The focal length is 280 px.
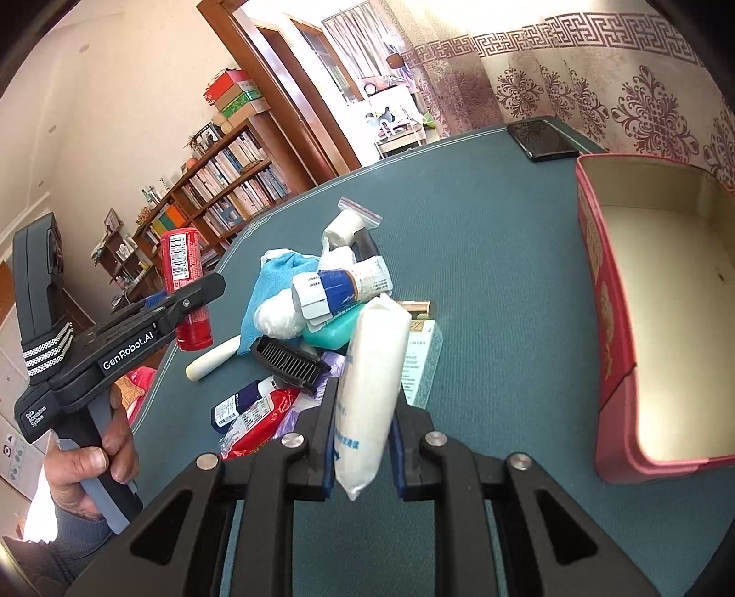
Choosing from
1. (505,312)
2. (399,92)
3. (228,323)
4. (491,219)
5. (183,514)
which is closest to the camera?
(183,514)

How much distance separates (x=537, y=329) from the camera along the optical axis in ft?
0.544

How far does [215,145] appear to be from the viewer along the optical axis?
1.237 m

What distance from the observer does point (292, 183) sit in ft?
4.594

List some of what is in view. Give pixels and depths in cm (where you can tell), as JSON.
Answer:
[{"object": "green soap-like block", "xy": [333, 331], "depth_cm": 20.5}, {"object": "black comb", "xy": [291, 363], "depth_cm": 20.2}, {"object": "red box", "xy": [611, 331]}, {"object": "white packet", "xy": [368, 395], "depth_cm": 7.4}, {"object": "blue cloth", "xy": [276, 280], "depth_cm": 27.5}, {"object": "printed tube", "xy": [342, 285], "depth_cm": 21.0}]

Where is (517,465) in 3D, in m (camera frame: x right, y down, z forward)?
(0.043, 0.042, 0.062)

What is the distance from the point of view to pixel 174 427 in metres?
0.291

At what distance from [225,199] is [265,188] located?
12.31 inches

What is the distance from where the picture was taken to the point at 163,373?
0.412 m

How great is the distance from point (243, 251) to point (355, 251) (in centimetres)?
35.2

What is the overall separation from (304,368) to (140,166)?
2.415 meters

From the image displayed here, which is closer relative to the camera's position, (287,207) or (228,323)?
(228,323)

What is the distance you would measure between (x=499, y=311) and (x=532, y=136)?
0.339 m

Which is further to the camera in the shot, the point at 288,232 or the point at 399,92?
the point at 399,92

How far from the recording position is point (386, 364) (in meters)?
0.076

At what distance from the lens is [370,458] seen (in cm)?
7.1

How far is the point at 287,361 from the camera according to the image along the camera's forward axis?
0.206 meters

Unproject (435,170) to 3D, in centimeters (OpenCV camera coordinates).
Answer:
(11.2, -22.1, 38.3)
